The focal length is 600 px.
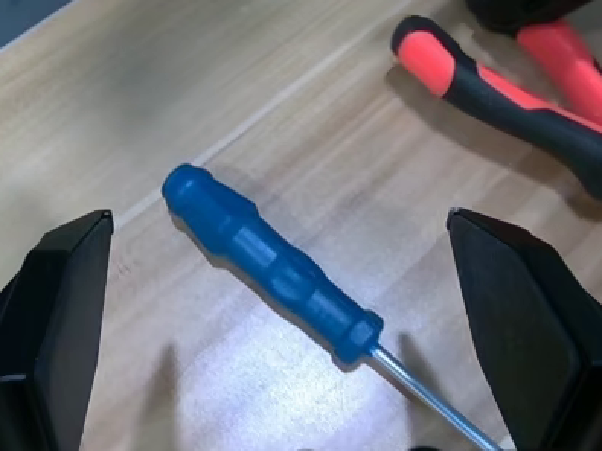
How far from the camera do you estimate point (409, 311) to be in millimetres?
201

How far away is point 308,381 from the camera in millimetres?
192

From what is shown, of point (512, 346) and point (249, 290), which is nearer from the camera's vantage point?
point (512, 346)

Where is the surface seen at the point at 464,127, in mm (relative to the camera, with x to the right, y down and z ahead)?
(61, -37, 228)

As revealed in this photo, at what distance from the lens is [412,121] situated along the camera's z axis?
0.229m

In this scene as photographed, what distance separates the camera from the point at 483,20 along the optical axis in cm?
23.3

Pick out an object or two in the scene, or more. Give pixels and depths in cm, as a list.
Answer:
- blue-handled screwdriver (265, 259): 18.6 cm

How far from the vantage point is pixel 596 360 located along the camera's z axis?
8.3 centimetres

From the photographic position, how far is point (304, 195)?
21.8cm

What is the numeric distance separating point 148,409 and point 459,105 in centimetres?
14.6

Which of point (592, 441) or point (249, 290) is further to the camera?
point (249, 290)

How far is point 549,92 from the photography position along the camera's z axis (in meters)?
0.230

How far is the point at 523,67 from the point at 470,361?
4.56 inches

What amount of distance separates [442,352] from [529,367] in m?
0.101

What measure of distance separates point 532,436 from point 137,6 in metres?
0.221

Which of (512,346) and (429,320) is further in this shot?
(429,320)

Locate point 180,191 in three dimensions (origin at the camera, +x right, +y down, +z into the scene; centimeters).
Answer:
(-4.0, -1.1, 19.5)

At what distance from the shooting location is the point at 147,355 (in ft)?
0.643
